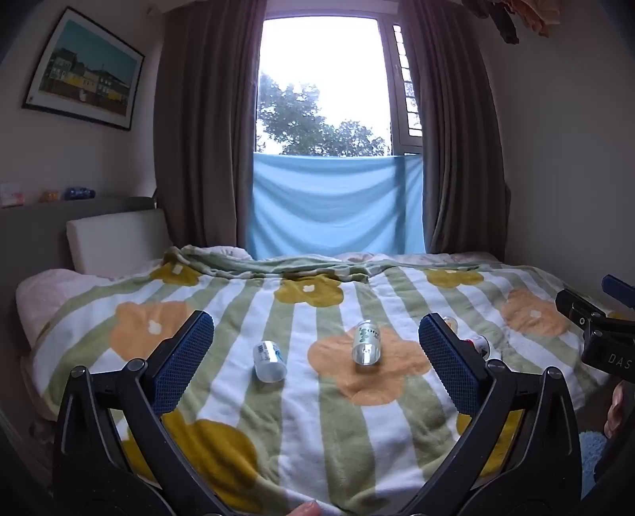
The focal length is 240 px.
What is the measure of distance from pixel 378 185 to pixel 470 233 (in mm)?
652

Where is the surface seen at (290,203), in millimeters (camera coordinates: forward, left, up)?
(1394, 156, 252)

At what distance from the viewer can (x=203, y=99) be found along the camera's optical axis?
1.055 m

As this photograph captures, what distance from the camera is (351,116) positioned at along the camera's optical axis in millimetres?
1376

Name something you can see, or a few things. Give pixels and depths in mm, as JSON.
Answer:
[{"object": "green cup", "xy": [366, 346], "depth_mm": 473}, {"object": "white headboard", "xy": [115, 240], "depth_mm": 757}, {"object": "blue cloth", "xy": [337, 204], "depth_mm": 1413}, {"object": "blue cup", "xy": [270, 359], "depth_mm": 424}]

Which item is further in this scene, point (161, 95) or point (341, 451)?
point (161, 95)

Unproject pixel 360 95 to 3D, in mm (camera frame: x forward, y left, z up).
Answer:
(1347, -274, 975)

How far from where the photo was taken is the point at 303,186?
1384 mm

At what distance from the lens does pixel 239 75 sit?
42.17 inches

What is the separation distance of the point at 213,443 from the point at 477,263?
1294mm

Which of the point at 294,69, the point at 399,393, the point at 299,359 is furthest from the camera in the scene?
the point at 294,69

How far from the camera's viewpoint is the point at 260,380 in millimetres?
425

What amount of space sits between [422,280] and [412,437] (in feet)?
2.104

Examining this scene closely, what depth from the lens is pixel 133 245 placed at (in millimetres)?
865

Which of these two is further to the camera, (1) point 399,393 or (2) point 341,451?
(1) point 399,393

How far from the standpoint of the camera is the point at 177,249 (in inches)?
36.01

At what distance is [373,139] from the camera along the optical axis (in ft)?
4.626

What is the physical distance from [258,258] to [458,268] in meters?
1.093
